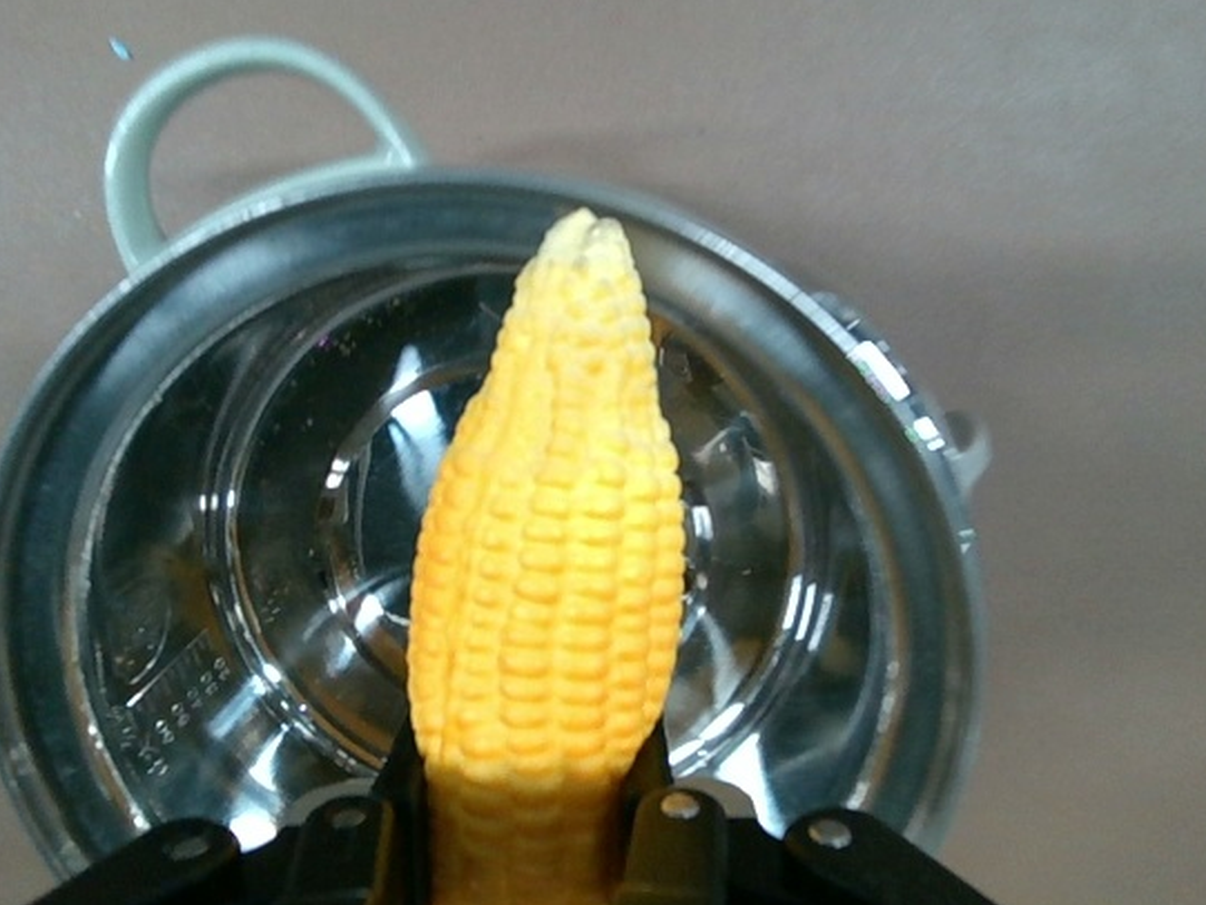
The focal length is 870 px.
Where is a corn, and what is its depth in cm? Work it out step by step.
Position in the image: (547, 589)
Edges: (412, 575), (682, 590)
Apparent span = √((682 − 412)² + (590 − 575)²) = 270 px
Real span ≈ 3.9 cm
Depth = focal length × real span ÷ apparent span = 870 × 3.9 ÷ 270 = 12.6 cm
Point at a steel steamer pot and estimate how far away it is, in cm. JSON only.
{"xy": [190, 582], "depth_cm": 24.9}
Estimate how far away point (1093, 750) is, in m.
0.341
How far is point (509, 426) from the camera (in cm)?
12.2
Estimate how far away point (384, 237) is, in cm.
18.3
